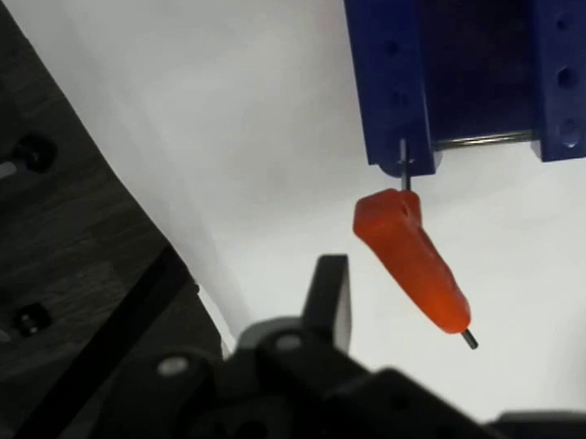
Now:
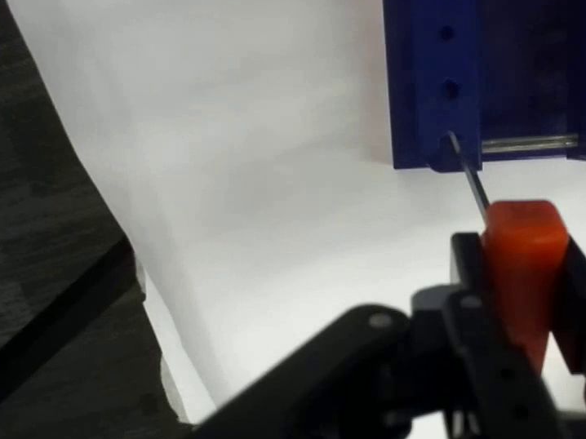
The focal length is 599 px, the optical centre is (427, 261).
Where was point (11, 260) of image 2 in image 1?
[100, 243]
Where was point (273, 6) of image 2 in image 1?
[264, 11]
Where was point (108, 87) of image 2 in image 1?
[131, 108]
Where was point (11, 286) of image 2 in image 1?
[104, 265]
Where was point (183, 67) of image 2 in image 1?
[193, 80]
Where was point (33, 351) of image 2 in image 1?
[132, 322]
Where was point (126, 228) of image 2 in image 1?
[168, 232]
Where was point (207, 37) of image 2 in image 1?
[210, 49]
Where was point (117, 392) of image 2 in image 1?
[209, 352]
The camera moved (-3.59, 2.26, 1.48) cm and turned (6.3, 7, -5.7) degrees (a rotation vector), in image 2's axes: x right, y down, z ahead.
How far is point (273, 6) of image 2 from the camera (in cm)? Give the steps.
Same point in image 1: (264, 11)
Lens distortion: small
Without the rotation = (264, 11) rotated by (-6.3, -7, 5.7) degrees = (214, 59)
Disparity in x = 214 − 273 = -59 px
Pixels from centre = 214 − 427 = -213 px
Depth = (focal length × move right − pixels from centre × move ahead) ÷ disparity = (599 × (-3.59) − (-213) × 1.48) ÷ (-59) = (-2150.41 − (-315.24)) ÷ (-59) = -1835.17 ÷ (-59) = 31.1 cm
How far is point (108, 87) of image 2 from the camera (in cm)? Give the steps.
Same point in image 1: (131, 108)
Lens distortion: small
Without the rotation = (131, 108) rotated by (-6.3, -7, 5.7) degrees = (58, 135)
Disparity in x = 58 − 108 = -50 px
Pixels from centre = 58 − 427 = -369 px
Depth = (focal length × move right − pixels from centre × move ahead) ÷ disparity = (599 × (-3.59) − (-369) × 1.48) ÷ (-50) = (-2150.41 − (-546.12)) ÷ (-50) = -1604.29 ÷ (-50) = 32.1 cm
